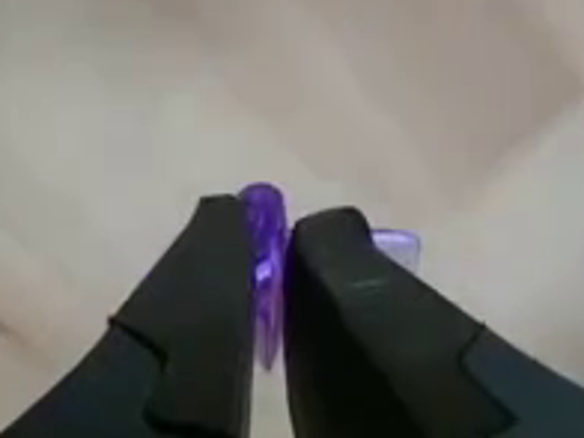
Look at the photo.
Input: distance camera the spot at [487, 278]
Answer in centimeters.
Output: Around 17.7 cm.
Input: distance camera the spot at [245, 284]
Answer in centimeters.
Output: Around 8.5 cm.
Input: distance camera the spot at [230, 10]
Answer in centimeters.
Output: Around 13.5 cm.
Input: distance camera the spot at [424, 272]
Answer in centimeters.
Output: Around 17.2 cm.
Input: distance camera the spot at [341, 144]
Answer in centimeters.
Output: Around 15.2 cm.
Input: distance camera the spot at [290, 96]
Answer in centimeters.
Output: Around 14.5 cm.
